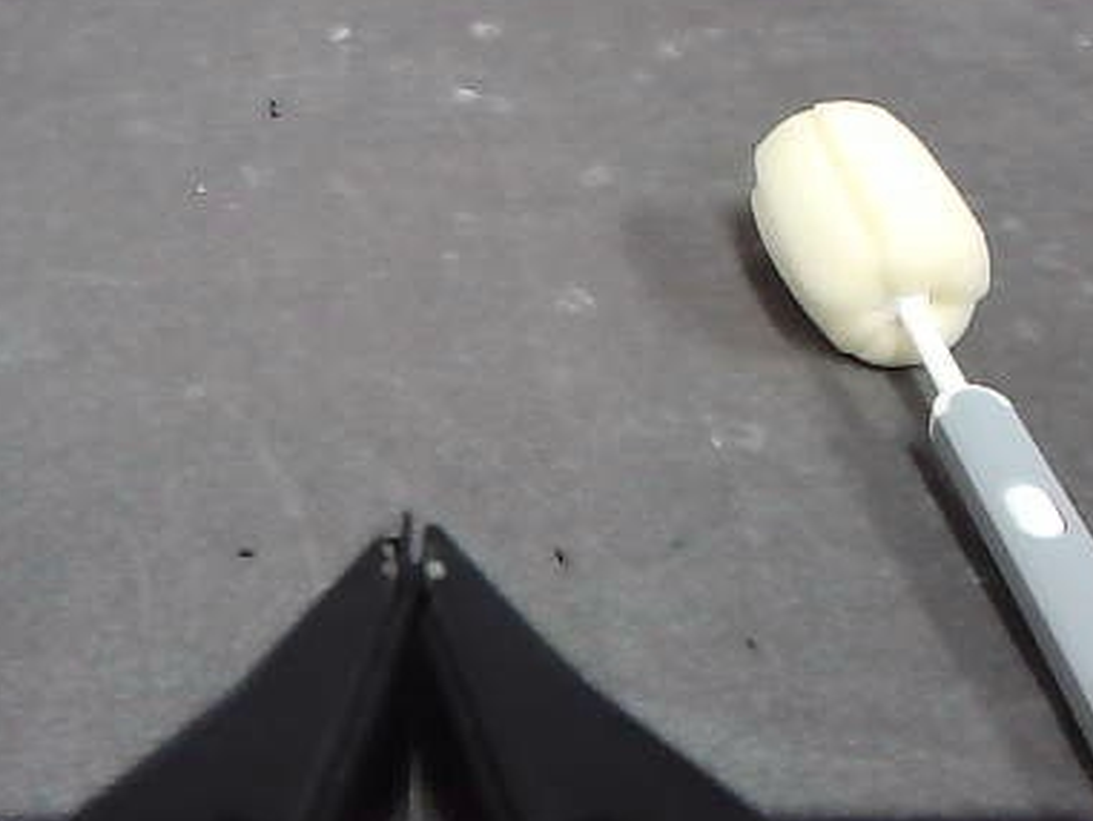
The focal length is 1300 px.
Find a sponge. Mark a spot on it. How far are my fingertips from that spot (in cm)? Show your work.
Where the fingertips would meet: at (411, 569), depth: about 13.3 cm
Sponge: at (864, 225), depth: about 35.0 cm
Forward = object depth - fingertip depth = 35.0 - 13.3 = 21.7 cm
Right of the fingertips: about 12.1 cm
Down from the fingertips: about -4.9 cm
Straight-line distance = sqrt(forward^2 + right^2 + down^2) = sqrt(21.7^2 + 12.1^2 + (-4.9)^2) = 25.3 cm
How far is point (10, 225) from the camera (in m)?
0.42
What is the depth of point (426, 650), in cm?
10.7
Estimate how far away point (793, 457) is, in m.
0.33
